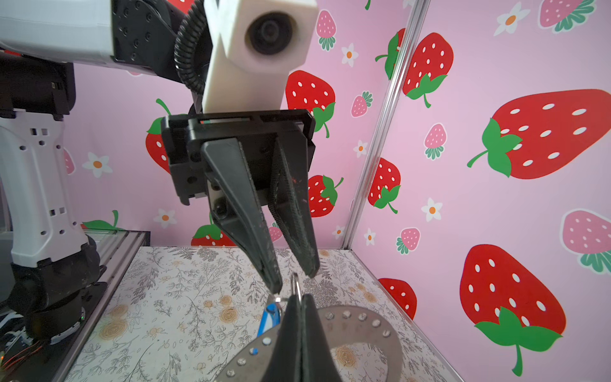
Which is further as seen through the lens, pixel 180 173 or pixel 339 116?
pixel 339 116

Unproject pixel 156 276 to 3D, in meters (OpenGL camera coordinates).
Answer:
(-0.359, -0.208, -0.528)

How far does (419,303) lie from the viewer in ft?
2.002

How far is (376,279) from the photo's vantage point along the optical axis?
76.0 cm

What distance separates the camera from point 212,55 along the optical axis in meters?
0.114

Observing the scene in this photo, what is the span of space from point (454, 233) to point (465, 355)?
0.842 feet

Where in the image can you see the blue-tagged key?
[270, 317]

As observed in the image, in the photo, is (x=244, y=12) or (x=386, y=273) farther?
(x=386, y=273)

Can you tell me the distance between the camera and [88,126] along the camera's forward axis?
0.551m

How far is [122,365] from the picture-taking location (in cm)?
34.7

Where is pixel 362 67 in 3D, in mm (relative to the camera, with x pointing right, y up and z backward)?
(207, 381, -734)

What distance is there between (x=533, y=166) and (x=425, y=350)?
1.473 feet

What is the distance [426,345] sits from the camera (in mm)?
530

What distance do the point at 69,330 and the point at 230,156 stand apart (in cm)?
49.1

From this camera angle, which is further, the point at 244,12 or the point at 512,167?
the point at 512,167

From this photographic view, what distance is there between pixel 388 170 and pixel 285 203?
704mm

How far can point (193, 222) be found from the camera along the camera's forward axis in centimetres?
70.9

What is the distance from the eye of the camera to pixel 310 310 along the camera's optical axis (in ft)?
0.266
